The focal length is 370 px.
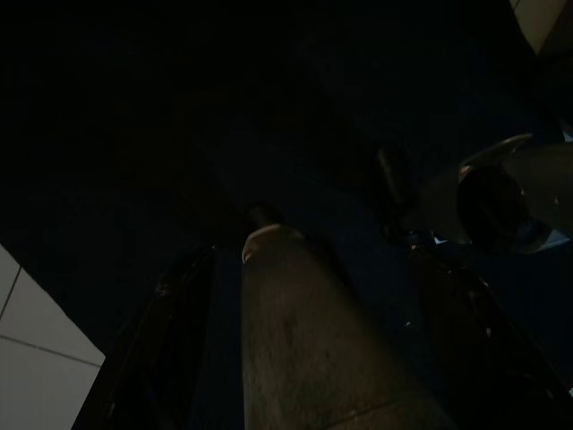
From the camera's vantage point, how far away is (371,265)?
0.709 meters

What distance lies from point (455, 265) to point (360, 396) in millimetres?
46

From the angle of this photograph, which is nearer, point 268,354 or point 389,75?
point 268,354

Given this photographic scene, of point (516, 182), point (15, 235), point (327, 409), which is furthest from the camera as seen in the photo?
point (15, 235)

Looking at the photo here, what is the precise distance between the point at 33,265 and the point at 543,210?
727 millimetres

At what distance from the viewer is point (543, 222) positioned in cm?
28.1

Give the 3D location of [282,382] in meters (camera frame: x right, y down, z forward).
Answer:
(-0.002, 0.057, 0.126)

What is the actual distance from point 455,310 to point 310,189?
0.588 m

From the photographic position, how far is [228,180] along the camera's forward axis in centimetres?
64.5

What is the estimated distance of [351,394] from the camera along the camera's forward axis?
0.105 metres

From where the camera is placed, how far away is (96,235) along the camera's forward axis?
635mm

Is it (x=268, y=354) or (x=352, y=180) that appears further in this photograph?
(x=352, y=180)

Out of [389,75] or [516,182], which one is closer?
[516,182]

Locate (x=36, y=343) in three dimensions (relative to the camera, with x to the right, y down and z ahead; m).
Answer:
(-0.440, 0.221, 0.637)

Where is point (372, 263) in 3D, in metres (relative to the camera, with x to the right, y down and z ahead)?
(0.163, 0.092, 0.709)

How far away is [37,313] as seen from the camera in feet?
2.074

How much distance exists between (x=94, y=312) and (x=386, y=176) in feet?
1.850

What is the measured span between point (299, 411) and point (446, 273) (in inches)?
2.49

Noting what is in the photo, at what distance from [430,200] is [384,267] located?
0.966 feet

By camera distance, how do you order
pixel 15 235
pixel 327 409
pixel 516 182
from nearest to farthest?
pixel 327 409 → pixel 516 182 → pixel 15 235

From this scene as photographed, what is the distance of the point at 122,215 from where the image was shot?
2.085 feet

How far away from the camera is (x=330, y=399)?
0.112 metres

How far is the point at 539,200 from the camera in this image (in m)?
0.277
